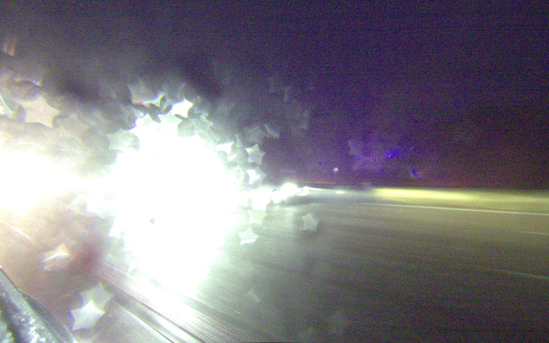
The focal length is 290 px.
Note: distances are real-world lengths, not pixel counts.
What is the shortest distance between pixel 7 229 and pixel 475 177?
26729mm

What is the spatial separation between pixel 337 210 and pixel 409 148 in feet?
54.6

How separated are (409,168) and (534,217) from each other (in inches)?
632

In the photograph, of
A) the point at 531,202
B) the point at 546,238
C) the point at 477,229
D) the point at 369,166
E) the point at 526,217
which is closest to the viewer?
the point at 546,238

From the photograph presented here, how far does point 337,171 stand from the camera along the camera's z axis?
2906cm

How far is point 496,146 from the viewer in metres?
32.4

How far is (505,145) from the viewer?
31678 millimetres

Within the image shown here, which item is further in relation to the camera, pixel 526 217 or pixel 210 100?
pixel 526 217

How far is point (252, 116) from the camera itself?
1.91 meters

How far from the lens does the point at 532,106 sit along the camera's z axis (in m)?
50.2

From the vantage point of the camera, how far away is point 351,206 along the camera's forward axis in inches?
495

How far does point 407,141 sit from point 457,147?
3.74 metres

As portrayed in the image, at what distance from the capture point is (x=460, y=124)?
22113 mm

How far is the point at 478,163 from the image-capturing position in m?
21.4

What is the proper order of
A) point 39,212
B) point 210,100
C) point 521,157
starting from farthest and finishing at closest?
1. point 521,157
2. point 39,212
3. point 210,100

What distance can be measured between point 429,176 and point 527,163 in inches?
632

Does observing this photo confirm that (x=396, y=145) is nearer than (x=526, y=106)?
Yes

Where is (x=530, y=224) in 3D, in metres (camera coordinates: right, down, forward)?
(7.02, 1.41, 7.70)

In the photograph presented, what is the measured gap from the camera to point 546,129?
96.2ft

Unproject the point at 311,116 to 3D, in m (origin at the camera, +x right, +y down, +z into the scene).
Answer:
(10.02, -12.83, 69.18)

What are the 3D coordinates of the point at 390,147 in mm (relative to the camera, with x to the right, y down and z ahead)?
(10801, -2046, 25578)

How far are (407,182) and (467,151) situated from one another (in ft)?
16.4

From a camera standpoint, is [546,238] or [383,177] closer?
[546,238]
